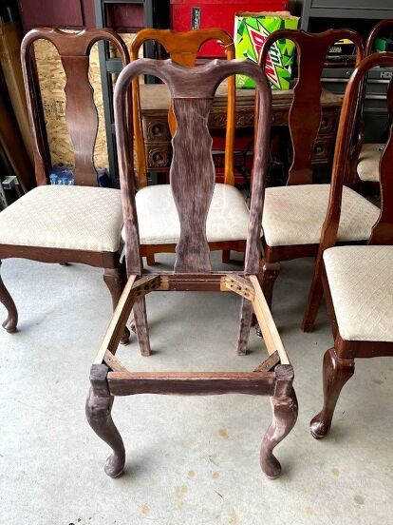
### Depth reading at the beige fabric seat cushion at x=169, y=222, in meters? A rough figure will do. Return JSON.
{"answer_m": 1.9}

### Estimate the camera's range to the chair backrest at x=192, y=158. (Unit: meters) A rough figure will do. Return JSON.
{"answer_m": 1.7}

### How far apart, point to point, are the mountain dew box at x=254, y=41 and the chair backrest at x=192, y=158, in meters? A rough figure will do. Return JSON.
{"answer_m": 1.2}

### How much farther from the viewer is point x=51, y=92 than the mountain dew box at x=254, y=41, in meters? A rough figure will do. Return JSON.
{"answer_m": 0.5}

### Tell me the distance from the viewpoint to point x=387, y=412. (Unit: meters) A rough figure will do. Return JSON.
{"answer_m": 1.9}

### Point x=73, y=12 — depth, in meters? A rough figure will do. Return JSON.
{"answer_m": 3.0}

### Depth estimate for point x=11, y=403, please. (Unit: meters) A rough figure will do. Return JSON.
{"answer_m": 1.9}

